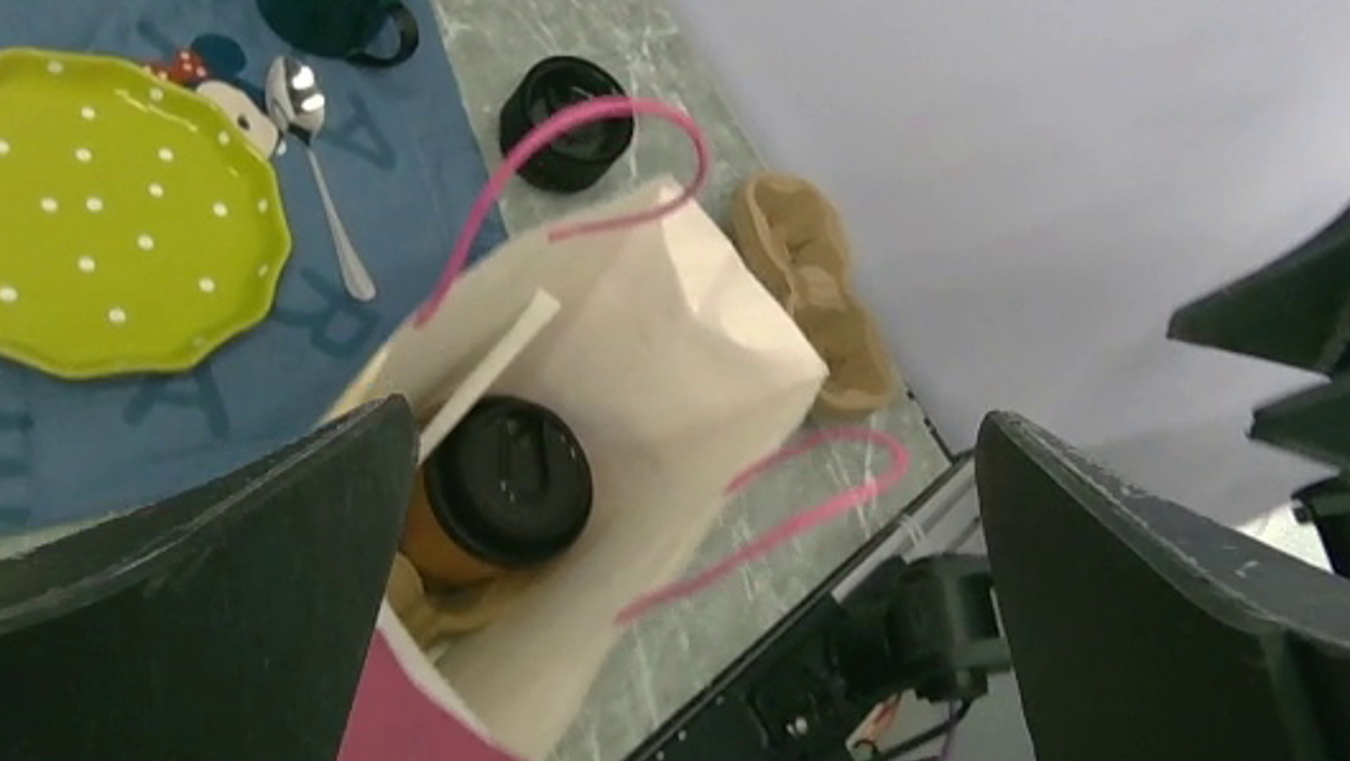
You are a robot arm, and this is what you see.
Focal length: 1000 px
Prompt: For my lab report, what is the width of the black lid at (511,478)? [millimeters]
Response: Around 78 millimeters

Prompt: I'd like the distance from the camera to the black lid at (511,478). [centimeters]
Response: Around 48.6 centimeters

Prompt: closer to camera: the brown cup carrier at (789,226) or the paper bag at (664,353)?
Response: The paper bag

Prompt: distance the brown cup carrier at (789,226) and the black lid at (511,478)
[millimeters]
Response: Around 441 millimeters

